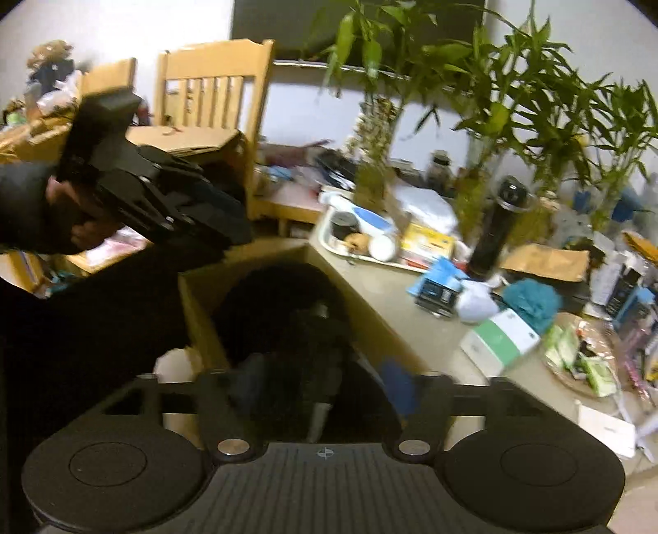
[request] What's the distance from my viewpoint to the box at column 198, row 296 in centimetres?
[reply] Looking through the camera, the box at column 198, row 296 is about 32.8 centimetres away.
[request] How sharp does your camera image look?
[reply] Somewhat blurry
[request] Which is the far one, point column 216, row 391 or the wooden chair at column 214, row 90?
[reply] Looking at point column 216, row 391 and the wooden chair at column 214, row 90, the one further back is the wooden chair at column 214, row 90.
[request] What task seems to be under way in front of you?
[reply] Packing or unpacking a box
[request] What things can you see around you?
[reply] I can see an open cardboard box, a cluttered table, leafy green plants, wooden chairs, a black bottle and a hand holding a black gripper-like device.
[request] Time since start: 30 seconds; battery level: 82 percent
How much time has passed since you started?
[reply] 30 seconds have passed since I started.
